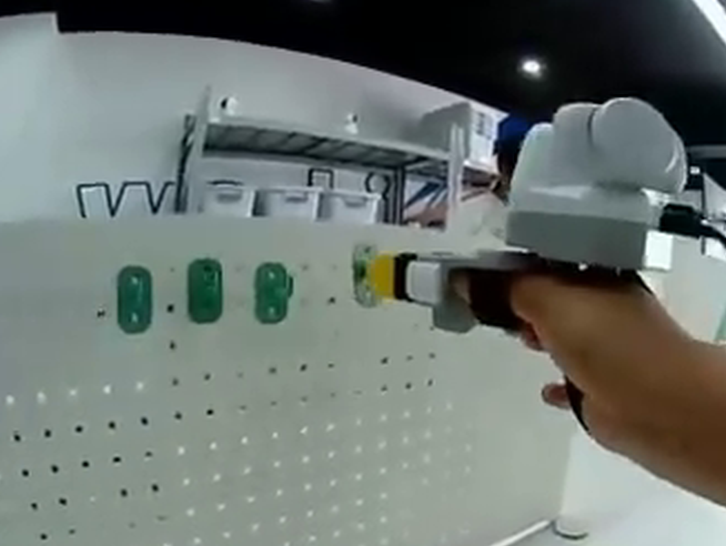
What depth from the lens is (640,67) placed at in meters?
3.069

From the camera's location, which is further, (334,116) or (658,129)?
(334,116)

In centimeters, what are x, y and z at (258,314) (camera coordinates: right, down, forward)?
(-7.9, 2.8, 34.7)

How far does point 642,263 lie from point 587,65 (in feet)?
12.764

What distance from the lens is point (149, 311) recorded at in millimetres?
306

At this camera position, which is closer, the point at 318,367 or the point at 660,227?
the point at 660,227

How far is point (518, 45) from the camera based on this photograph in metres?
3.136

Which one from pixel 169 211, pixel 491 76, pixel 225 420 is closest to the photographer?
pixel 225 420

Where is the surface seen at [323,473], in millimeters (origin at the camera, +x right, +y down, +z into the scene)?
(-38, 166, 372)

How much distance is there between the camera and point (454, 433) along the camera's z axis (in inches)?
17.48

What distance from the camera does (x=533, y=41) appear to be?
304.3cm

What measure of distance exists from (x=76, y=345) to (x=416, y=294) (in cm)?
23.2

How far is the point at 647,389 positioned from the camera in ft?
0.470

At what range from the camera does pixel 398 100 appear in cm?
331.9

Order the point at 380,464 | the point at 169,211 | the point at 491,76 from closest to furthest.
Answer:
the point at 380,464 < the point at 169,211 < the point at 491,76

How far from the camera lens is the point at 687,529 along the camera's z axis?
46.4cm

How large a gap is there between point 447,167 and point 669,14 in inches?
73.35

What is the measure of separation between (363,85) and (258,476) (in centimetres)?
319.7

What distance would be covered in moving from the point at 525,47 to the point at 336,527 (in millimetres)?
3594

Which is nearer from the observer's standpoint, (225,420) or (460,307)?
(460,307)

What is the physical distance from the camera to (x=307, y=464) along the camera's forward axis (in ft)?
1.200

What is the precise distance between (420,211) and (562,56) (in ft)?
5.587

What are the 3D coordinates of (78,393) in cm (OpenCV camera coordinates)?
(-20.3, 6.9, 27.9)
